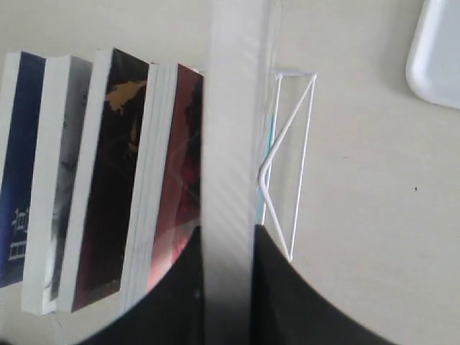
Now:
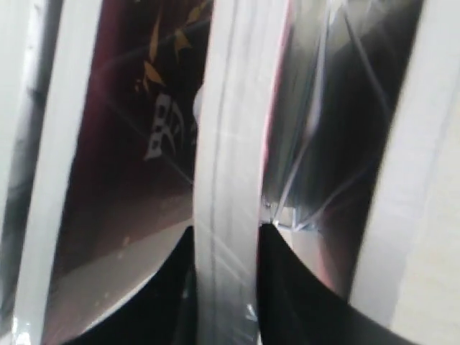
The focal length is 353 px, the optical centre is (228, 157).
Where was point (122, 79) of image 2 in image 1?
[117, 154]
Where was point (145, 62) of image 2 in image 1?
[131, 143]
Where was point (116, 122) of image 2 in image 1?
[116, 177]
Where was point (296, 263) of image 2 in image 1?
on the gripper
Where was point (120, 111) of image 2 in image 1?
[117, 171]
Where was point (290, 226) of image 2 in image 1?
hidden
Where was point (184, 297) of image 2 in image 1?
on the gripper
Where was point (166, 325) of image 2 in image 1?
on the gripper
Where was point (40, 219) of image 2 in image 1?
[77, 230]
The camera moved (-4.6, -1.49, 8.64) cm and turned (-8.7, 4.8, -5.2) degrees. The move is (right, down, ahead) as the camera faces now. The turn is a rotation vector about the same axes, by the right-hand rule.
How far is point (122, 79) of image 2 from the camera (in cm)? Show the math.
Same point in image 1: (117, 154)
Lens distortion: small
With the camera's turn undone = (117, 154) rotated by (8.7, -4.8, 5.2) degrees = (85, 87)
Disparity in x = 85 − 122 = -37 px
Pixels from centre = 85 − 228 = -143 px
Depth = (focal length × move right − pixels from centre × move ahead) / disparity = (353 × (-4.6) − (-143) × 8.64) / (-37) = (-1623.8 − (-1235.52)) / (-37) = -388.28 / (-37) = 10.5 cm
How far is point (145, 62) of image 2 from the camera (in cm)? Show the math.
Same point in image 1: (131, 143)
Lens distortion: small
With the camera's turn undone = (131, 143) rotated by (8.7, -4.8, 5.2) degrees = (100, 77)
Disparity in x = 100 − 145 = -45 px
Pixels from centre = 100 − 228 = -128 px
Depth = (focal length × move right − pixels from centre × move ahead) / disparity = (353 × (-4.6) − (-128) × 8.64) / (-45) = (-1623.8 − (-1105.92)) / (-45) = -517.88 / (-45) = 11.5 cm
